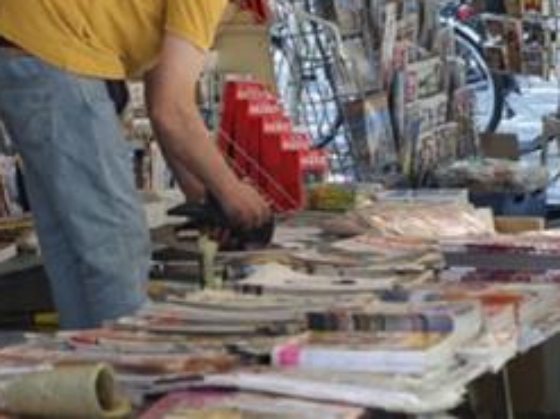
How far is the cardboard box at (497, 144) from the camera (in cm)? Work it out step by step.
Opposite edges: (479, 144), (520, 146)
Actual size ≈ 20.4 cm
Size in the image = √((520 − 479)² + (146 − 144)²) = 41 px
Focal length ≈ 2270 px
Depth = focal length × actual size ÷ size in the image = 2270 × 20.4 ÷ 41 = 1129.5 cm
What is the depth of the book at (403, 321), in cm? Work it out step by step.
Opposite edges: (305, 318), (480, 320)
Actual size ≈ 30.5 cm
Size in the image = √((480 − 305)² + (320 − 318)²) = 175 px
Depth = focal length × actual size ÷ size in the image = 2270 × 30.5 ÷ 175 = 395.6 cm
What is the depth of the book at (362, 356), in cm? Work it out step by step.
Opposite edges: (270, 352), (455, 352)
Actual size ≈ 30.6 cm
Size in the image = 455 − 270 = 185 px
Depth = focal length × actual size ÷ size in the image = 2270 × 30.6 ÷ 185 = 375.5 cm
